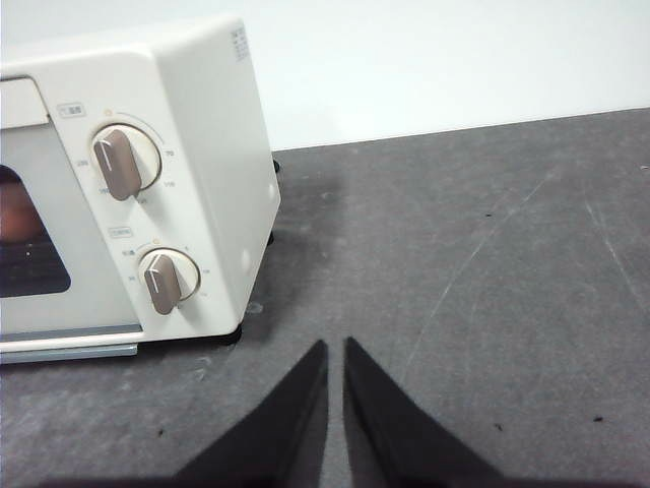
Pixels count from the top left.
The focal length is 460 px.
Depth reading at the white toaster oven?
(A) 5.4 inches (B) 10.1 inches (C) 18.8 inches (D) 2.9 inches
(B)

